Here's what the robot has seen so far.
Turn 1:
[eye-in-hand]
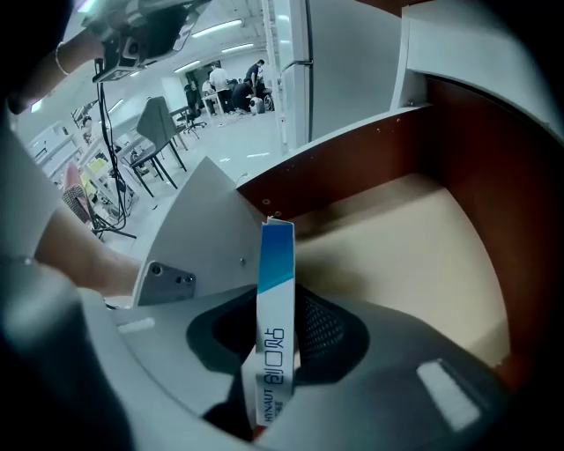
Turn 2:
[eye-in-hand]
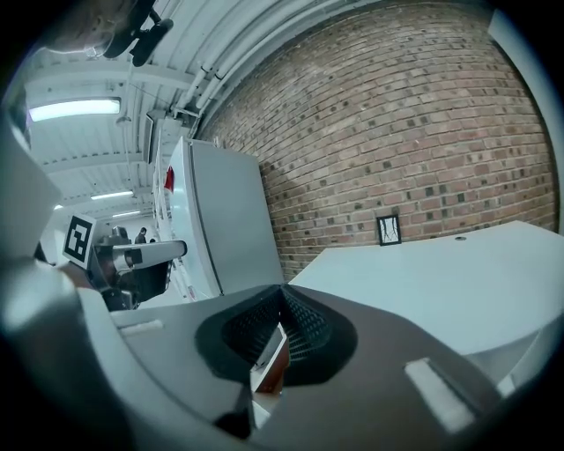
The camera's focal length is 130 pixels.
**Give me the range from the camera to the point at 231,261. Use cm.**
68.2

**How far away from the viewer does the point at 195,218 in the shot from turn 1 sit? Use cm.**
9.8

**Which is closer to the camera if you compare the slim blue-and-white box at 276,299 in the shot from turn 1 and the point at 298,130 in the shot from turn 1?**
slim blue-and-white box at 276,299 in the shot from turn 1

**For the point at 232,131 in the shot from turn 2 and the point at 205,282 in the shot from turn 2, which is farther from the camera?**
point at 232,131 in the shot from turn 2

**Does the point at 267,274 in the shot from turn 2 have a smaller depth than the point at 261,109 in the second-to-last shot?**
Yes

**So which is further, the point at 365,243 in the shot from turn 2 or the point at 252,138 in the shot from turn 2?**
point at 252,138 in the shot from turn 2

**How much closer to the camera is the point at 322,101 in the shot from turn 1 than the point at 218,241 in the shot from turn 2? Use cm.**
28.4

